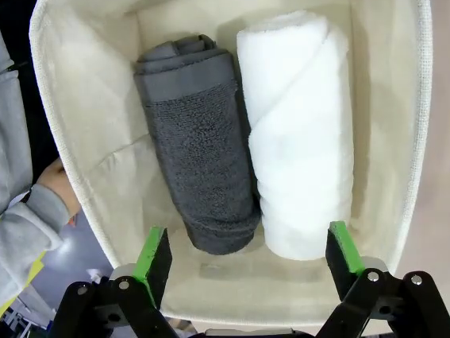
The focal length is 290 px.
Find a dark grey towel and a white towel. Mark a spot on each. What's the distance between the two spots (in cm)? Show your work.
Dark grey towel: pixel (201, 148), depth ~ 22.2 cm
White towel: pixel (300, 130), depth ~ 20.4 cm
Gap across the image ~ 7.4 cm
Depth gap = 22.2 - 20.4 = 1.8 cm
Distance = sqrt(gap across the image**2 + depth gap**2) = sqrt(7.4**2 + 1.8**2) = 7.6 cm
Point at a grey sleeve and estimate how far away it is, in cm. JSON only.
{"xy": [21, 231], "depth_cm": 30.7}
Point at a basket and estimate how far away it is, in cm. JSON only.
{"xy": [69, 67], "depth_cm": 17.0}
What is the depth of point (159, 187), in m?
0.286
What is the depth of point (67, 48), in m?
0.164
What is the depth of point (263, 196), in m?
0.247
